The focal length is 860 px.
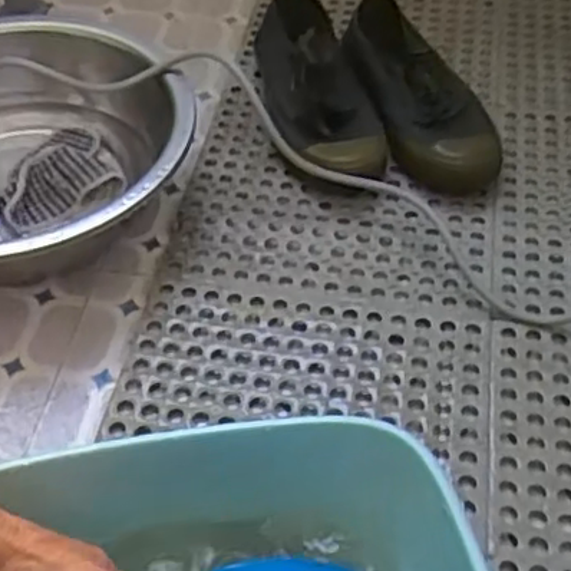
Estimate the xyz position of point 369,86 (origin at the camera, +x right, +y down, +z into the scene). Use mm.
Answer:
(84, -200, 870)

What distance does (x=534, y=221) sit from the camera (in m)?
0.80

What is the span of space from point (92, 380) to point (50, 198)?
20.9cm

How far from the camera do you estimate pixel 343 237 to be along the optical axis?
77.9 cm

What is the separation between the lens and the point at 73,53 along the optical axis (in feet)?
2.79

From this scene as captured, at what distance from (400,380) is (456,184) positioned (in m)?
0.23

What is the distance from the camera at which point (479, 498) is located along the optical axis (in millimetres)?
608

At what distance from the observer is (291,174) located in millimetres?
829

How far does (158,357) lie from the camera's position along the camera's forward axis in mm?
686

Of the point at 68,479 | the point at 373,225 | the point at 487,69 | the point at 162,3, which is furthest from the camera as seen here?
the point at 162,3

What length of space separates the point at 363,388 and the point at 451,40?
509mm

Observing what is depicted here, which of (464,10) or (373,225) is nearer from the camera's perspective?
(373,225)

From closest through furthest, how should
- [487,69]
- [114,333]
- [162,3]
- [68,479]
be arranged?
1. [68,479]
2. [114,333]
3. [487,69]
4. [162,3]

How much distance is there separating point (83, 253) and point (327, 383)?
254mm

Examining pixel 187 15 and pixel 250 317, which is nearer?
pixel 250 317

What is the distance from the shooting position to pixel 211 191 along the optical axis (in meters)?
0.82

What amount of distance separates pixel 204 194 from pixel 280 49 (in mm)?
254

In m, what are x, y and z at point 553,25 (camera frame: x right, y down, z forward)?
(0.313, -0.305, 1.020)

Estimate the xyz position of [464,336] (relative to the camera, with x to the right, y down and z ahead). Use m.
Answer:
(0.145, 0.041, 0.700)

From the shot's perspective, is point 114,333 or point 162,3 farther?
point 162,3

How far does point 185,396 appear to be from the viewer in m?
0.66

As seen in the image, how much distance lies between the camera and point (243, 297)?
2.398ft

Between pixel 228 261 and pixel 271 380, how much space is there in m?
0.14
